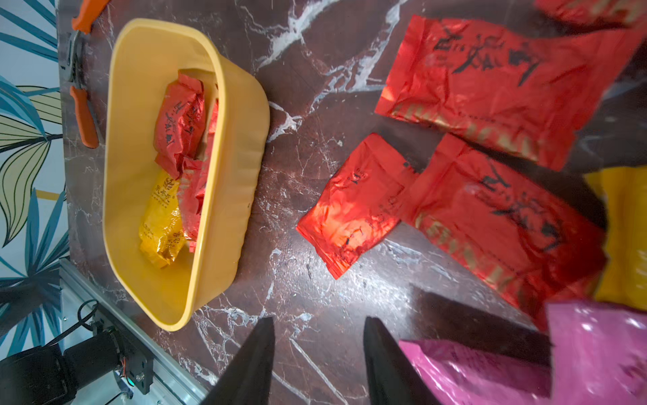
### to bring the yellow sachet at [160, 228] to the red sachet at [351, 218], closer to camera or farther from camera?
closer

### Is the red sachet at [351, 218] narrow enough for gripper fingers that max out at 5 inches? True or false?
true

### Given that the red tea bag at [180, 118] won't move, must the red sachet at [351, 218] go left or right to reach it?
left

